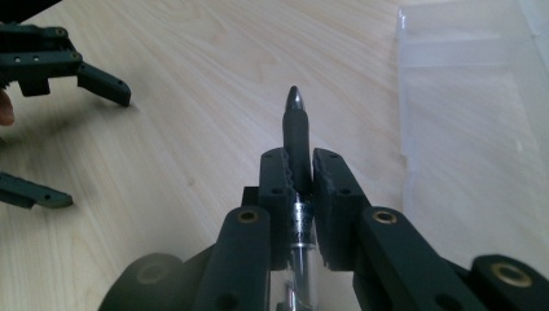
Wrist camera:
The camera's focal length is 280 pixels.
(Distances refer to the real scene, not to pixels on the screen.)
The distance of the point at 93,162 from the point at 60,257 is about 70 mm.
The photo places the point at 60,257 at a depth of 175 mm.
Along the camera's viewing axis, the point at 93,162 is 213 mm out.
